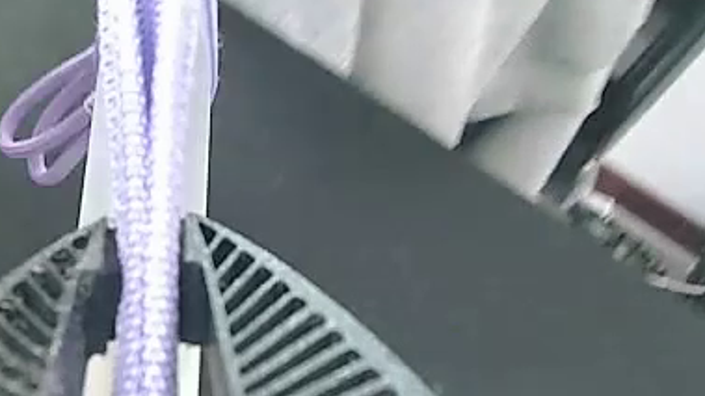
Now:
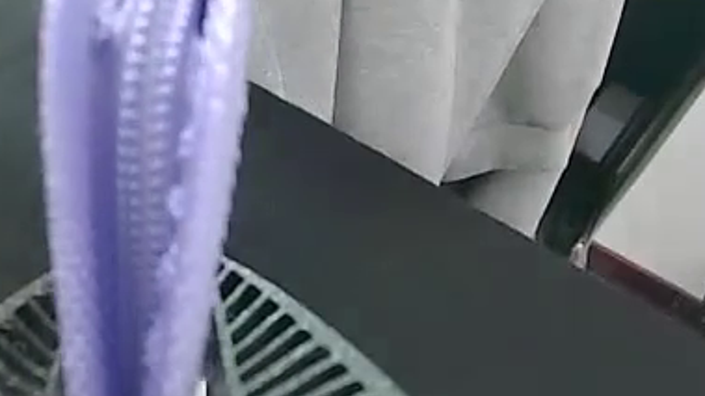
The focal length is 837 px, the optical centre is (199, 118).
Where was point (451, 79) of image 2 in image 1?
[485, 24]
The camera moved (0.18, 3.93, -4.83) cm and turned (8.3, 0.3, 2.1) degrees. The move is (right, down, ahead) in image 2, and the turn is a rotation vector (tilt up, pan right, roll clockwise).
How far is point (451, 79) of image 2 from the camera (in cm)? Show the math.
Same point in image 1: (485, 24)
Lens distortion: small
With the camera's turn undone = (485, 24) rotated by (-8.3, -0.3, -2.1) degrees = (477, 135)
Disparity in y = 135 − 79 = 56 px
Pixels from centre = 135 − 118 = 17 px
Depth = (focal length × move down − pixels from centre × move ahead) ÷ disparity = (837 × 3.93 − 17 × (-4.83)) ÷ 56 = (3289.41 − (-82.11)) ÷ 56 = 3371.52 ÷ 56 = 60.2 cm
